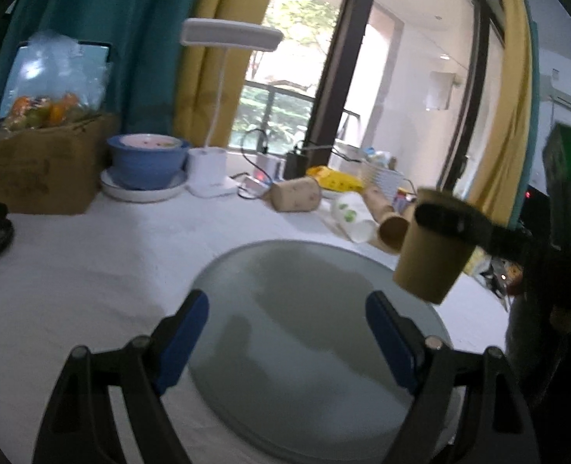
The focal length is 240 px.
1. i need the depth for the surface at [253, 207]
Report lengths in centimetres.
44.1 cm
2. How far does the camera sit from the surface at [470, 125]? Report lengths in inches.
33.5 in
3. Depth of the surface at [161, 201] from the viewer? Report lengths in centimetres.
36.4 cm
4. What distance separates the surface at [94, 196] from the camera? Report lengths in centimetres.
30.6 cm
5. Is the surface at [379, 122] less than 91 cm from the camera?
no
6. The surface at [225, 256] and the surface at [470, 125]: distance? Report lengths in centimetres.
130.0 cm
